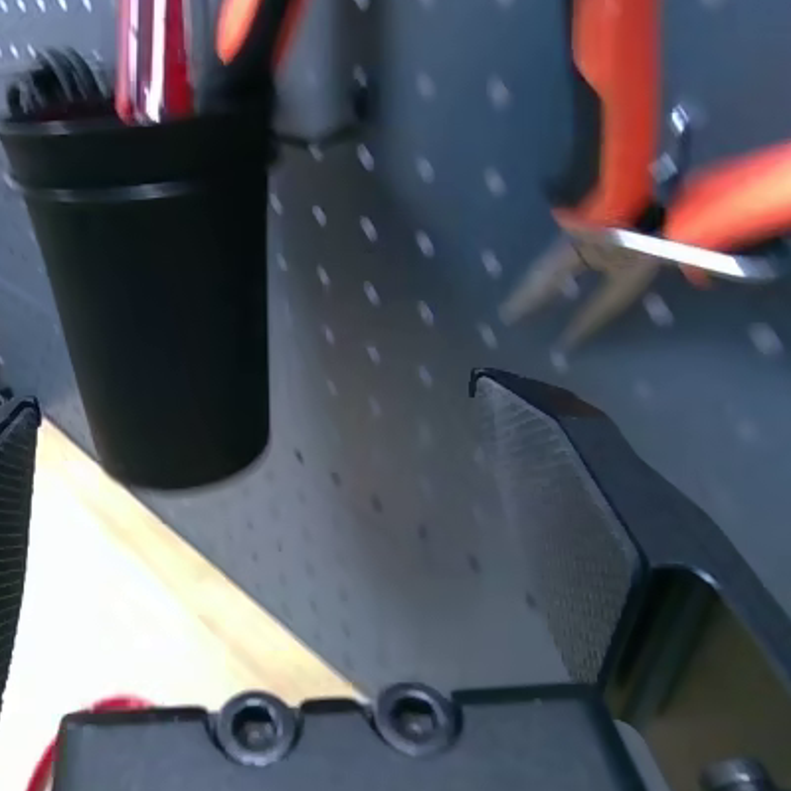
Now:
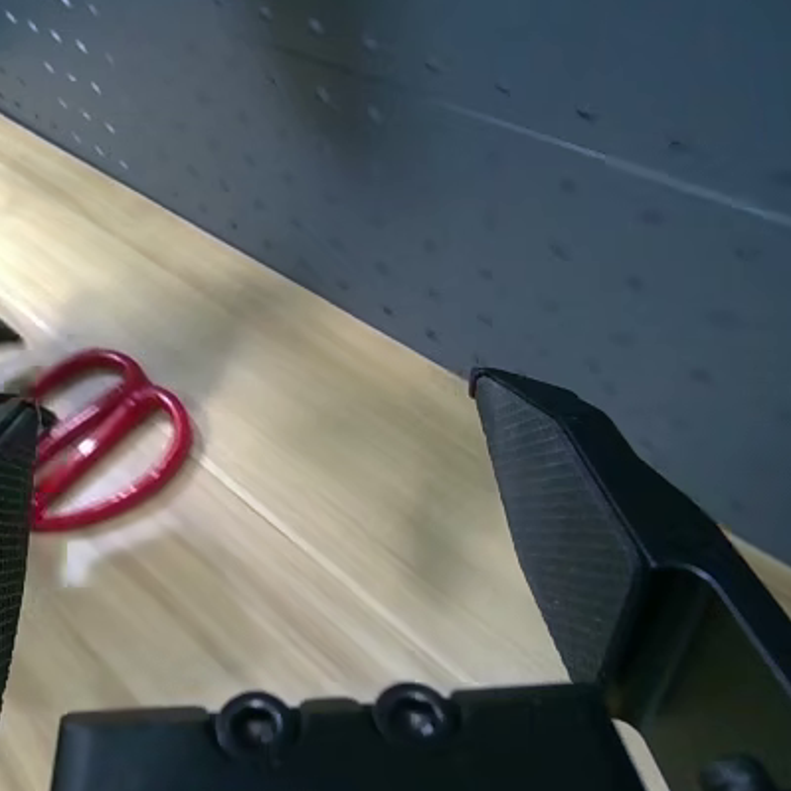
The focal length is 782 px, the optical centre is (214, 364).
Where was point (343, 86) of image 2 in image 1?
[404, 542]
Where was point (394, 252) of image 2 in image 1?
[439, 681]
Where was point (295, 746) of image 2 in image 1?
on the gripper
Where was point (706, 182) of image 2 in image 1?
hidden
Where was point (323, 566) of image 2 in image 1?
out of view
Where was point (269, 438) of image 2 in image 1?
out of view
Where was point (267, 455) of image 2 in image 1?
out of view
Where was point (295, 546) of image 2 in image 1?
out of view
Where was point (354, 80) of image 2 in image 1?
[415, 541]
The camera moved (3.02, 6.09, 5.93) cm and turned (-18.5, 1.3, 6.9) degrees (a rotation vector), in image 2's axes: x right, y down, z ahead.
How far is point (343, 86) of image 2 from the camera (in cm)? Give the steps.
Same point in image 1: (404, 542)
Lens distortion: small
With the camera's turn undone = (404, 542) rotated by (18.5, -1.3, -6.9) degrees = (387, 264)
Parallax in y = 264 − 86 = 178 px
Pixels from centre = 264 − 364 = -100 px
Depth = (focal length × move down − pixels from centre × move ahead) / parallax = (782 × 6.09 − (-100) × 5.93) / 178 = (4762.38 − (-593)) / 178 = 5355.38 / 178 = 30.1 cm
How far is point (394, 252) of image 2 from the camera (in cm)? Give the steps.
Same point in image 1: (439, 681)
Lens distortion: small
With the camera's turn undone = (439, 681) rotated by (18.5, -1.3, -6.9) degrees = (425, 387)
Parallax in y = 387 − 252 = 135 px
Pixels from centre = 387 − 364 = 23 px
Depth = (focal length × move down − pixels from centre × move ahead) / parallax = (782 × 6.09 − 23 × 5.93) / 135 = (4762.38 − 136.39) / 135 = 4625.99 / 135 = 34.3 cm
